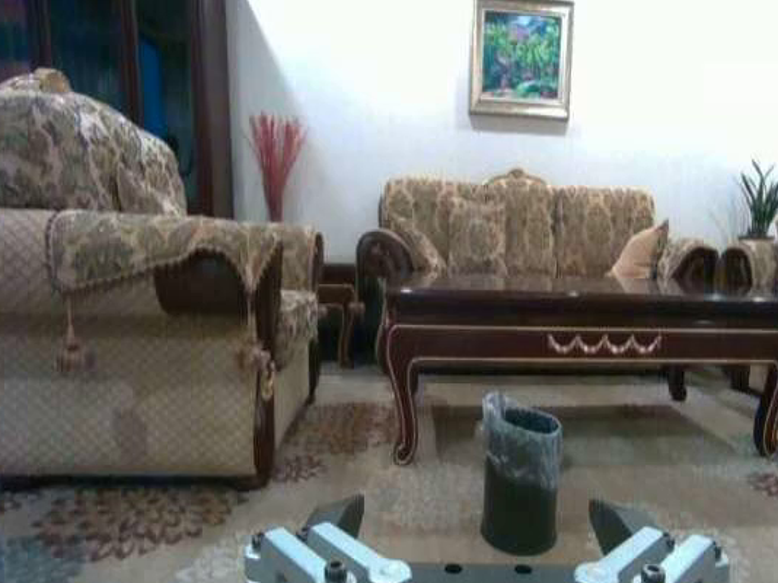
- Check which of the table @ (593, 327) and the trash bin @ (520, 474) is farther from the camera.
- I think the table.
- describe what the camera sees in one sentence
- A living room with ornate floral sofas, a dark carved wood table, wall art, plants and a black bin on a patterned carpet, with gripper jaws at the bottom edge.
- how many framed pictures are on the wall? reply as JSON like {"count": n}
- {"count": 1}
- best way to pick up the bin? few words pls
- Grip the rim gently, keep it upright.
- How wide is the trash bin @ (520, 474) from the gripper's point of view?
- I'd estimate 0.21m.
